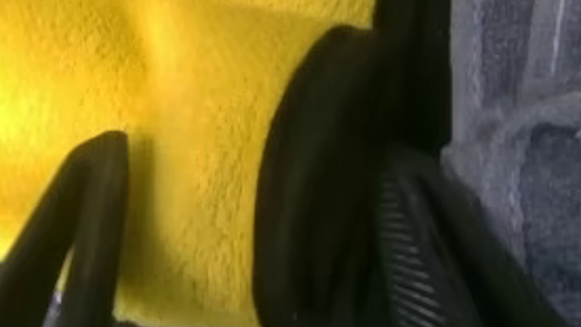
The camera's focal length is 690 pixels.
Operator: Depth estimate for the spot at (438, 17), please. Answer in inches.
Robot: About 5.9 in from the camera.
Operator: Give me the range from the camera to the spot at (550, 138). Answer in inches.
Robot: Around 5.1 in.
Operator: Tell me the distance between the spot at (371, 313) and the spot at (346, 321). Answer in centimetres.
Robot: My estimate is 0.7 cm.
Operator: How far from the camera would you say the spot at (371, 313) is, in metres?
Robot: 0.169 m from the camera.
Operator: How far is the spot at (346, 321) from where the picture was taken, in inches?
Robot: Roughly 6.7 in from the viewpoint.
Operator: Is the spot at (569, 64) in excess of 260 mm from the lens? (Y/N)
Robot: N
